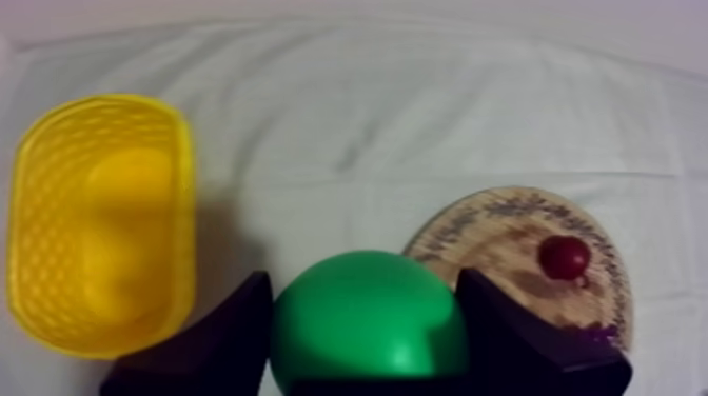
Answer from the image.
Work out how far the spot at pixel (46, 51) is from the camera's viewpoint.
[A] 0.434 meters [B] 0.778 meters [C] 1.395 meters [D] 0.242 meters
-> [A]
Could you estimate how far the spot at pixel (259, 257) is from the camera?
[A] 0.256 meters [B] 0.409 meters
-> [B]
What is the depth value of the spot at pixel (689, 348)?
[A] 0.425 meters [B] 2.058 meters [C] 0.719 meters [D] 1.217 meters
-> [A]
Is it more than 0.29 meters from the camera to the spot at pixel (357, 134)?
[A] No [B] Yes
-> [B]
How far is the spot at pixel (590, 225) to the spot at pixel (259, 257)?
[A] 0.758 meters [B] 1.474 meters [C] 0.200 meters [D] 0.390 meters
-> [D]
